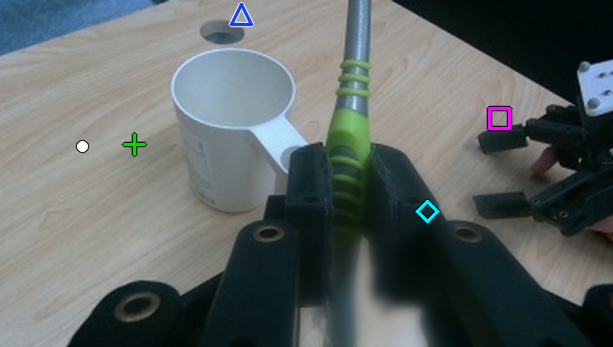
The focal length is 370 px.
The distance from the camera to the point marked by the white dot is 299 millimetres.
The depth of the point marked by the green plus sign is 308 millimetres.
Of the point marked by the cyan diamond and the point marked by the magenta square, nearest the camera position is the point marked by the cyan diamond.
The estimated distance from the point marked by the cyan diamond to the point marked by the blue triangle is 434 millimetres.
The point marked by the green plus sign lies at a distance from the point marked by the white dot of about 39 millimetres.
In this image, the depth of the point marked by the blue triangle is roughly 448 millimetres.
